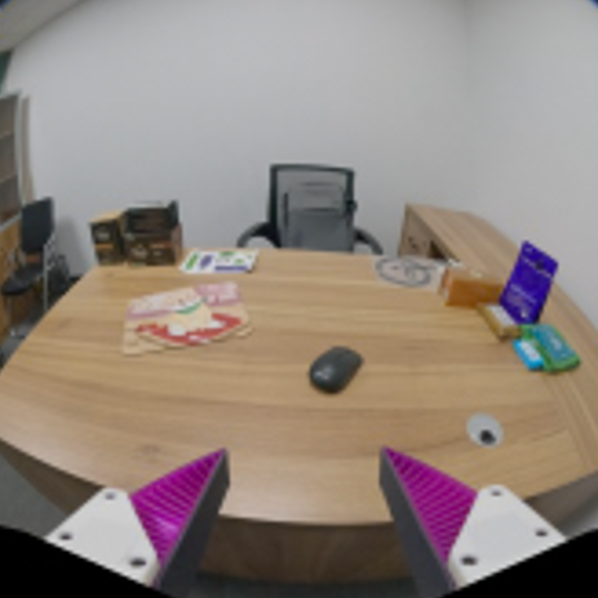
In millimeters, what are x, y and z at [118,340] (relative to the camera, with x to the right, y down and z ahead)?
(-357, 74, 555)

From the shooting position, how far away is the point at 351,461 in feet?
1.231

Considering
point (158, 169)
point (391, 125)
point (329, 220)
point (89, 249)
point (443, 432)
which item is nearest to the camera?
point (443, 432)

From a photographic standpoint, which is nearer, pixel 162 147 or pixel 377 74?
pixel 377 74

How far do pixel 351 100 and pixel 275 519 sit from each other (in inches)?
77.37

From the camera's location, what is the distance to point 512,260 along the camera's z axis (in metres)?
1.045

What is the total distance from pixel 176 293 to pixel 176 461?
427 millimetres

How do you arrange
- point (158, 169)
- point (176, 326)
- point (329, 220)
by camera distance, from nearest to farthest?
1. point (176, 326)
2. point (329, 220)
3. point (158, 169)

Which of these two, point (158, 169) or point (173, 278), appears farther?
point (158, 169)

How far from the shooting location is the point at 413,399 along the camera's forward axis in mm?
469

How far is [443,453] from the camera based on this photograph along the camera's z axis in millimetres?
379

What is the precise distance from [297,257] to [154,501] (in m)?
0.817

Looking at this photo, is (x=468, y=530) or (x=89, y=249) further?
(x=89, y=249)

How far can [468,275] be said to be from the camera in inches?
27.48

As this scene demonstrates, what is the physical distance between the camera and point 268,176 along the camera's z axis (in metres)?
1.867

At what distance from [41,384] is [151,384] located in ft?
0.820

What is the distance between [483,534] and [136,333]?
2.085 ft

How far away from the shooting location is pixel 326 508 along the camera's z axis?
1.041ft

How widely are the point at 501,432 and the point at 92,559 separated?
54.2 centimetres

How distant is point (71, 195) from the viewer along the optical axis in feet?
5.979

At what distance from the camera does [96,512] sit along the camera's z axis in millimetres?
72

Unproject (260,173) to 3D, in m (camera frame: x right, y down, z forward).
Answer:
(-0.236, -0.780, 1.854)

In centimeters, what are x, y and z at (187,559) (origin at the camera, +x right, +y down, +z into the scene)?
(-3.8, 8.4, 7.3)
